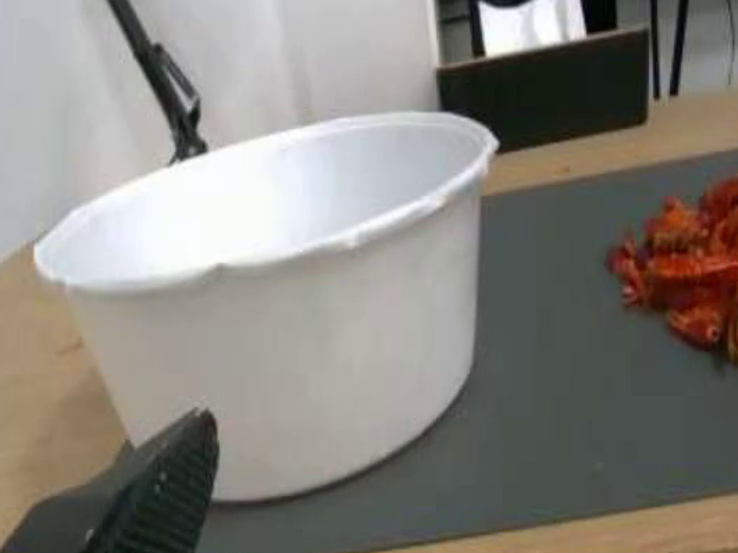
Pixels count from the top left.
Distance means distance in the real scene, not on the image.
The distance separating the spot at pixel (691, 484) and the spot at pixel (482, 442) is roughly 94 millimeters.
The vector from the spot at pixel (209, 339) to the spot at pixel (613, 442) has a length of 180 millimeters.
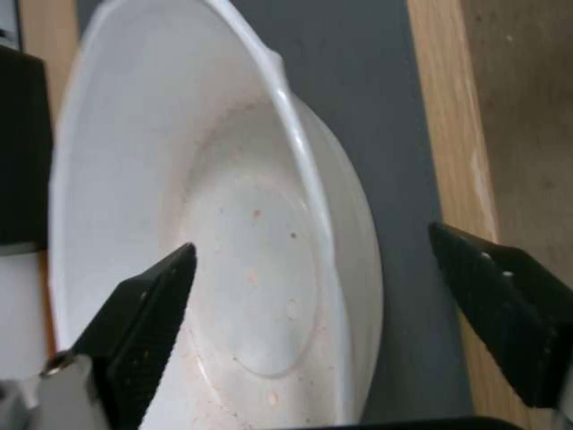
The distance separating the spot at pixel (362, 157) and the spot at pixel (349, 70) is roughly 43 millimeters.
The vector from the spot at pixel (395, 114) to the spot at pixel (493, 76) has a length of 779 millimeters.
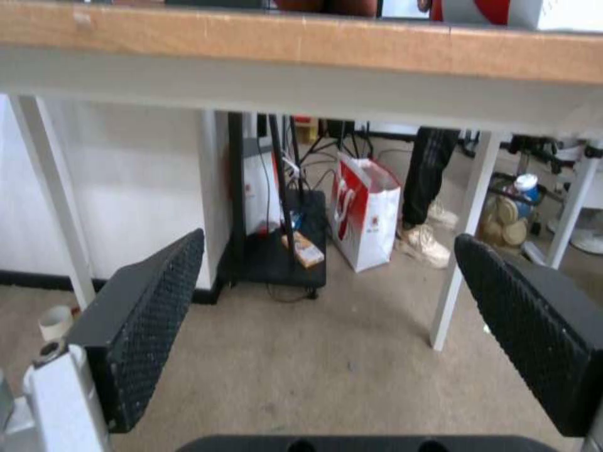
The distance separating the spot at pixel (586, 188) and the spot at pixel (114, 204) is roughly 1887 millimeters.
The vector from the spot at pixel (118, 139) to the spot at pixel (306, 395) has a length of 828 millimeters.
